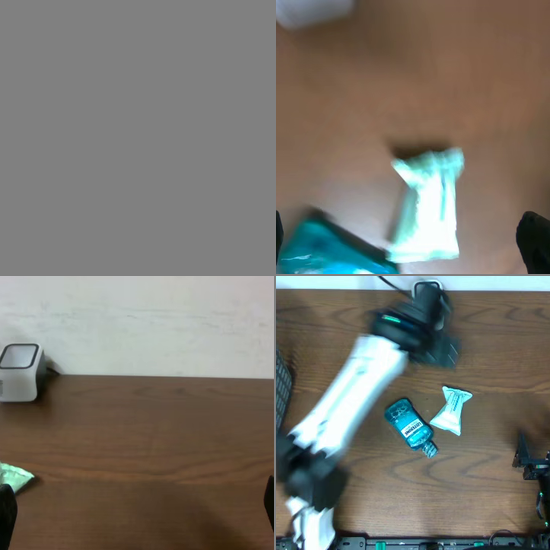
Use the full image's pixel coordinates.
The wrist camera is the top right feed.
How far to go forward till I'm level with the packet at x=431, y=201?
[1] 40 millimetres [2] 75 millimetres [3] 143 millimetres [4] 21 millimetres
3
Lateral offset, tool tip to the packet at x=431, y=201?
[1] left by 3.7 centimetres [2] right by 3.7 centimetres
2
